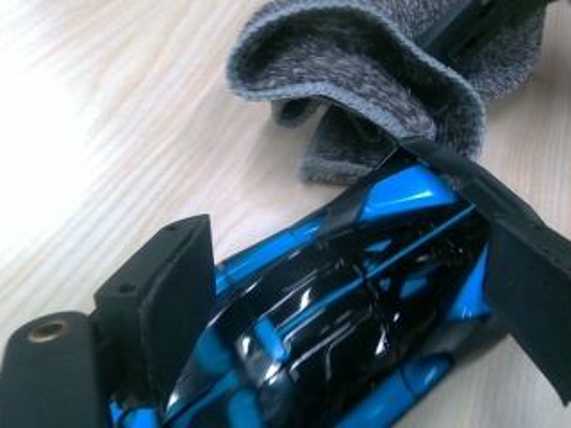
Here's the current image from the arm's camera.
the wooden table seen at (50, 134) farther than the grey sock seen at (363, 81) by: 3.8 cm
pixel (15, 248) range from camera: 14.8 cm
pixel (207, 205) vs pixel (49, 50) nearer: pixel (207, 205)
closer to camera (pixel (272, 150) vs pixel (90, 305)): pixel (90, 305)
